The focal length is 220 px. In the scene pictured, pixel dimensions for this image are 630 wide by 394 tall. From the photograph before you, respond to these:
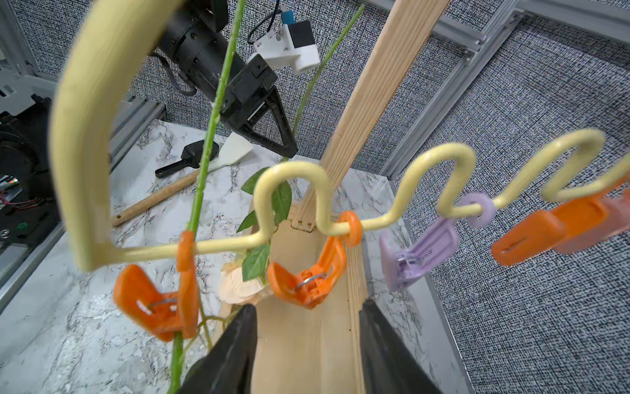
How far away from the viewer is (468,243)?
1.606 ft

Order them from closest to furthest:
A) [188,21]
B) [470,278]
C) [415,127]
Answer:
1. [188,21]
2. [470,278]
3. [415,127]

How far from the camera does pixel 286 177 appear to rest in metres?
0.070

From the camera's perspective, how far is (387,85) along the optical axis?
0.275 metres

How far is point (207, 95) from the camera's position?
9.22 inches

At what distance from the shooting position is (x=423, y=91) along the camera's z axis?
1.988 feet

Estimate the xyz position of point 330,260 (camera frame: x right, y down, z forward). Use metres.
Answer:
(0.010, 0.029, 0.100)

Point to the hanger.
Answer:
(81, 136)

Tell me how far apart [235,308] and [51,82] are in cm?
71.5

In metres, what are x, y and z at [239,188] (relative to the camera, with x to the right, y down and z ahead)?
(-0.162, -0.007, 0.524)

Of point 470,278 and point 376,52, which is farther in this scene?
point 470,278

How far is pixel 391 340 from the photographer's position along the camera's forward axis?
70 mm

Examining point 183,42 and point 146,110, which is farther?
point 146,110

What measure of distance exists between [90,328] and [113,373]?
0.066 meters

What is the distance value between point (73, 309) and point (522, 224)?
493 mm

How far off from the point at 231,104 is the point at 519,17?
61.9 centimetres

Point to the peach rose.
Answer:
(236, 287)

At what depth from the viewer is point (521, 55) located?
46.2 centimetres

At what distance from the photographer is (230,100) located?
215 mm

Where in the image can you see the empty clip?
(303, 280)
